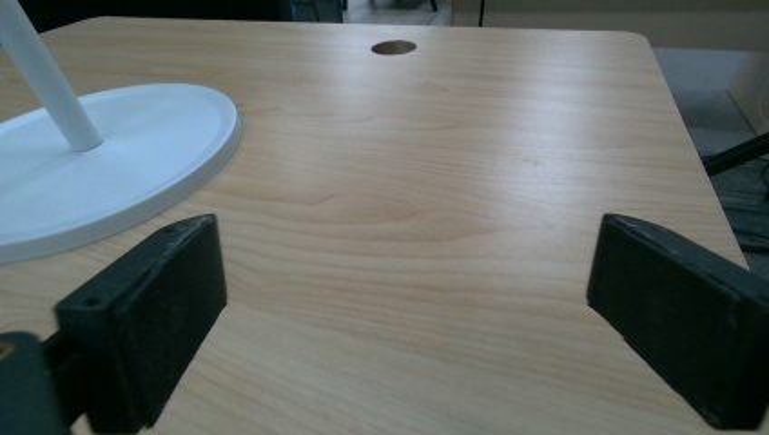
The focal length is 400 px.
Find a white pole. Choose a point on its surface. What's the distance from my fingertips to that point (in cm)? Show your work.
Where the fingertips would meet: at (414, 240), depth ≈ 11.2 cm
White pole: at (51, 82), depth ≈ 24.3 cm
Ahead = object depth - fingertip depth = 24.3 - 11.2 = 13.1 cm
Right of the fingertips ≈ -21.4 cm
Down from the fingertips ≈ -9.0 cm
Distance = sqrt(ahead^2 + right^2 + down^2) = sqrt(13.1^2 + (-21.4)^2 + (-9.0)^2) = 26.7 cm
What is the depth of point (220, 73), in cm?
39.7
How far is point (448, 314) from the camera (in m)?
0.164
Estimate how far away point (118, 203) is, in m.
0.221
